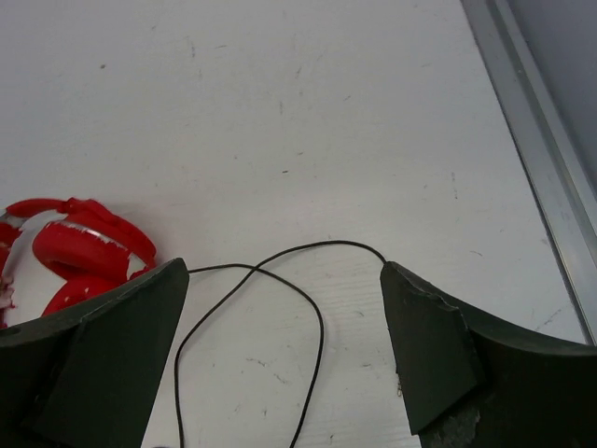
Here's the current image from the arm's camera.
The surface at (x=398, y=241) appears at a camera distance of 0.288 m.
The surface at (x=18, y=372) appears at a camera distance of 0.061 m.
The surface at (x=160, y=367) appears at a camera distance of 0.124 m.
The surface at (x=353, y=275) appears at a camera distance of 0.287 m.
The surface at (x=52, y=46) appears at a camera distance of 0.445 m.
The surface at (x=504, y=418) appears at a camera distance of 0.065 m.
The camera is separated from the surface at (x=462, y=272) by 0.272 m.
